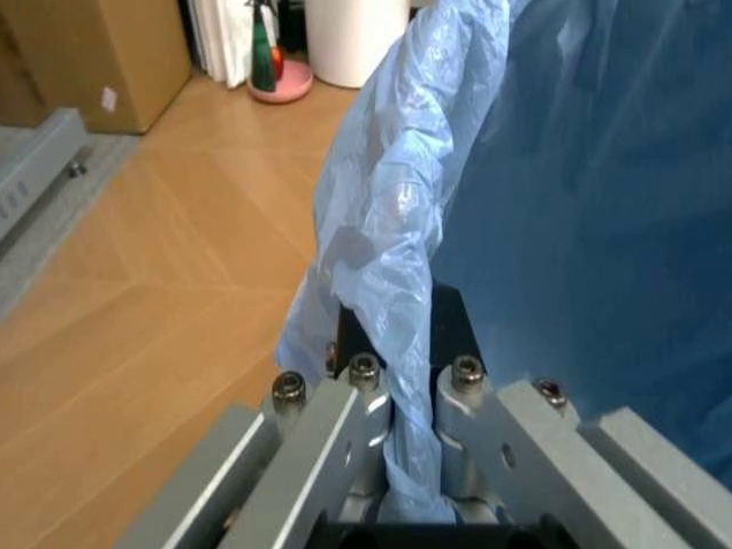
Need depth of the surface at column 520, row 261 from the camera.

Roughly 8.3 in.

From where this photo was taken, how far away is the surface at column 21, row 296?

Its depth is about 26.6 in.

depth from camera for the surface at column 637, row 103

I'd estimate 6.4 in.

